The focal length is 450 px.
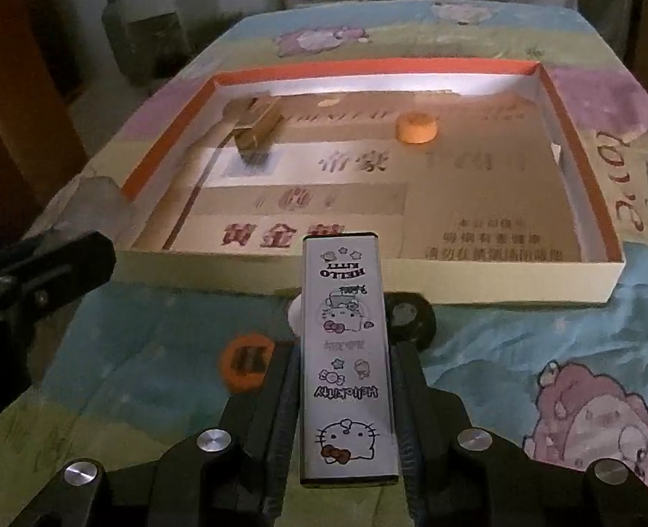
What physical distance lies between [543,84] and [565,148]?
83 mm

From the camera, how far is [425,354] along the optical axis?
0.201 meters

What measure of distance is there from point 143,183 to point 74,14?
2839 mm

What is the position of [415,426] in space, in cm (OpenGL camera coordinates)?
(1.8, -3.2, -8.3)

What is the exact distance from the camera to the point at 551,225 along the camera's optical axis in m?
0.239

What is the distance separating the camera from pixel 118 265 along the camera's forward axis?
0.827ft

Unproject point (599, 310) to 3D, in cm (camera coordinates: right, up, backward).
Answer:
(13.8, -2.6, -19.4)

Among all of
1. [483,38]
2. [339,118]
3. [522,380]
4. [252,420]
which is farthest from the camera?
[483,38]

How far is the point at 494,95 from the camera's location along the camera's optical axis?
340 millimetres

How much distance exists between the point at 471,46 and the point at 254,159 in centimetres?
28.7

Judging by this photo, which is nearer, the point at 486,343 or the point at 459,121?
the point at 486,343

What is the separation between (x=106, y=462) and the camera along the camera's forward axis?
0.187 metres

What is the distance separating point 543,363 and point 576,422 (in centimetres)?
3.3

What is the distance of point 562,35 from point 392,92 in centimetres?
27.6

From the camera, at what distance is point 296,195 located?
0.291 m

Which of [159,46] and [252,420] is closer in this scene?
[252,420]

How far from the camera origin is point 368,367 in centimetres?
11.9

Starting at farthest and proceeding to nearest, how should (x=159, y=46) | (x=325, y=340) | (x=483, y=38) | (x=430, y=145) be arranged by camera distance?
(x=159, y=46), (x=483, y=38), (x=430, y=145), (x=325, y=340)

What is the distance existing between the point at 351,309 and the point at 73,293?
0.089 metres

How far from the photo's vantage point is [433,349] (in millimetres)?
201

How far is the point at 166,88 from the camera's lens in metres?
0.480

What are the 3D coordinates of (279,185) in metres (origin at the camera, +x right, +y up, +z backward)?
(-0.030, 0.052, -0.301)

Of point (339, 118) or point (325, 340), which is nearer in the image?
point (325, 340)
